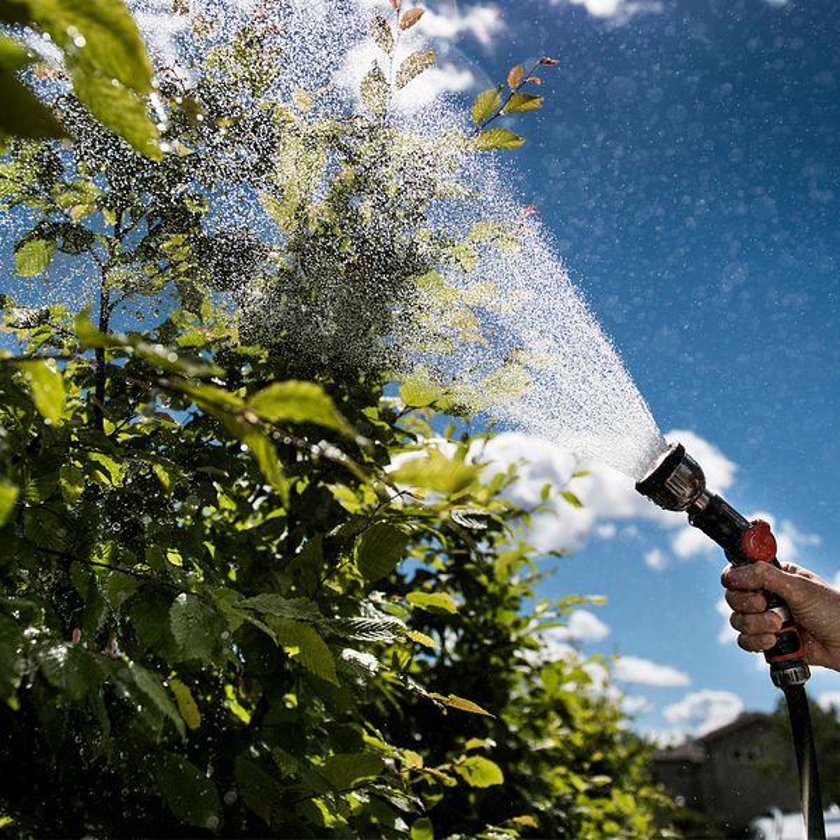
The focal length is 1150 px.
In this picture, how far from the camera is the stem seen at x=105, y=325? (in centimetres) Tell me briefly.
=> Roughly 195 centimeters from the viewpoint.
